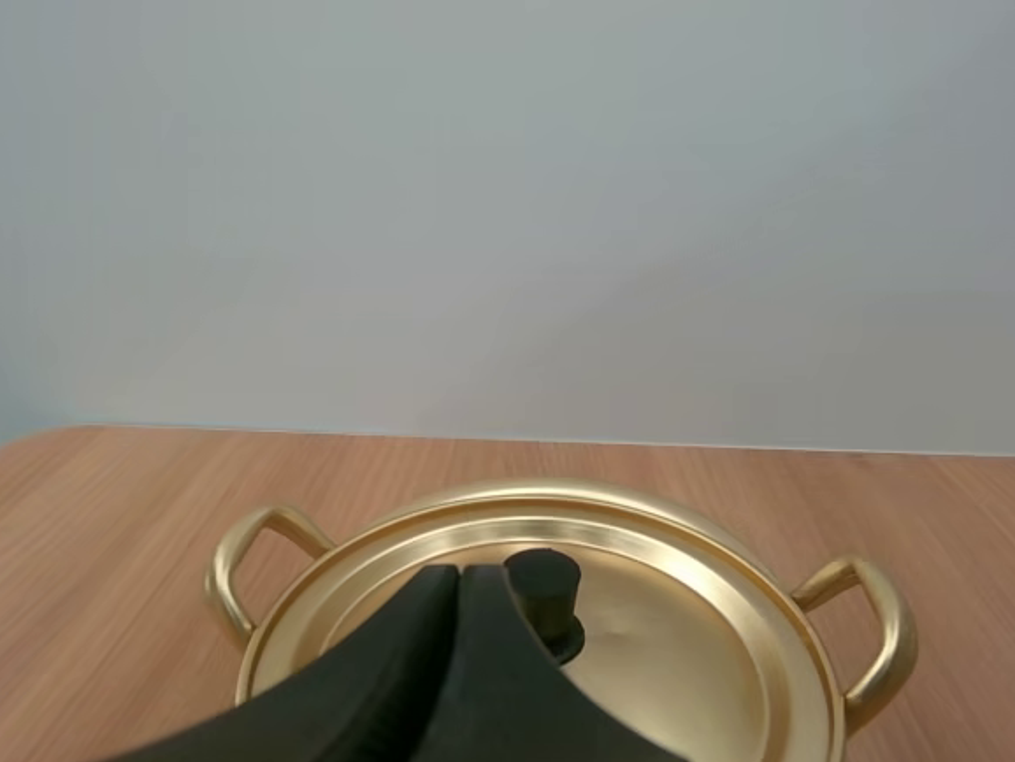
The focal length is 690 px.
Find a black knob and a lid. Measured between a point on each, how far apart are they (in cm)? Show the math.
Black knob: at (550, 594), depth ~ 19.6 cm
Lid: at (666, 639), depth ~ 21.7 cm
Gap in the image plane ~ 4.2 cm
Depth gap = 21.7 - 19.6 = 2.1 cm
Total distance = sqrt(gap in the image plane**2 + depth gap**2) = sqrt(4.2**2 + 2.1**2) = 4.7 cm
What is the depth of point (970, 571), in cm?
34.4
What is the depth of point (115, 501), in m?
0.380
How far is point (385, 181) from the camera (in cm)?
36.5
